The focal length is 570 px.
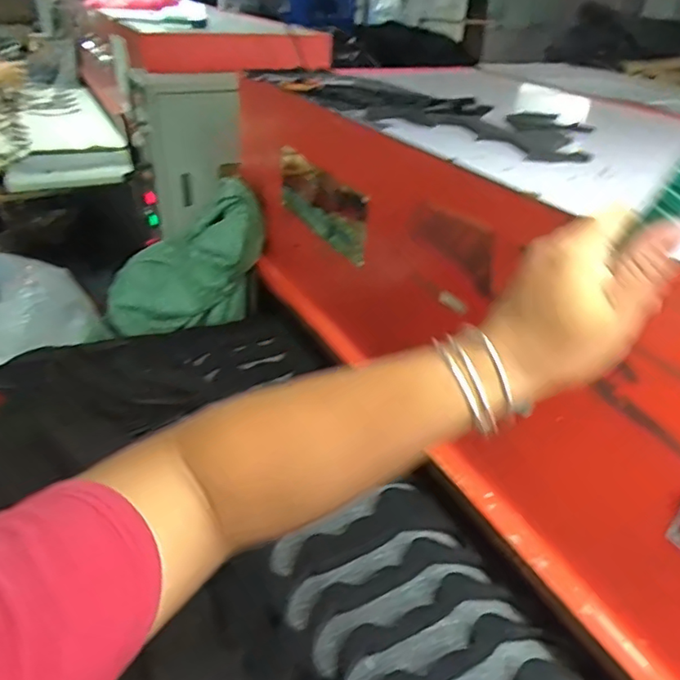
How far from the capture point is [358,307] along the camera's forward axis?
1.15m

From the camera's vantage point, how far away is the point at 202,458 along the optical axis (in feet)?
1.05

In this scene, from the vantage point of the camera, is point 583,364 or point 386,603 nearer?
point 583,364

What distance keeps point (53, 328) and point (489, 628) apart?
123.4 centimetres

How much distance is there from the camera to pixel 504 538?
0.60m

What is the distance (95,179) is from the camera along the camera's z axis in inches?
65.72

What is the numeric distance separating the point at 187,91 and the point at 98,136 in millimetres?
702

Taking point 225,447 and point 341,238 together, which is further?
point 341,238

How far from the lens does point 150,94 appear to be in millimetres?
1286

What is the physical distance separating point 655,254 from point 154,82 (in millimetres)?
1279

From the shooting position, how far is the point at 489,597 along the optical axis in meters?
0.62

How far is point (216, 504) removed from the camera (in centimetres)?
32.3

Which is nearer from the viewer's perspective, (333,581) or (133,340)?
(333,581)

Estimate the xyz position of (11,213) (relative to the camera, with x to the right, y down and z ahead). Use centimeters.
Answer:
(-118.7, -45.7, 205.6)

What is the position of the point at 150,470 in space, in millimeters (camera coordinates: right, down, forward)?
(-104, 72, 314)

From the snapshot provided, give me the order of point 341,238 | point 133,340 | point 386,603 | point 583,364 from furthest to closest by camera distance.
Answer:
point 341,238 > point 133,340 > point 386,603 > point 583,364

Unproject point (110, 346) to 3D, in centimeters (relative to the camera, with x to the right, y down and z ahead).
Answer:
(-37.3, 1.0, 92.5)

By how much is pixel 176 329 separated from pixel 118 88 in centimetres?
172.6

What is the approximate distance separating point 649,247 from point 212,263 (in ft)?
2.61

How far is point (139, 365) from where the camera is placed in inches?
35.99

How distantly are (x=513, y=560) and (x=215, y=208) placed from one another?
2.503 ft

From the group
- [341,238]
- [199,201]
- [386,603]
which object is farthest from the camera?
[199,201]

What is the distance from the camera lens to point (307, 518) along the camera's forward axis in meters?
0.34
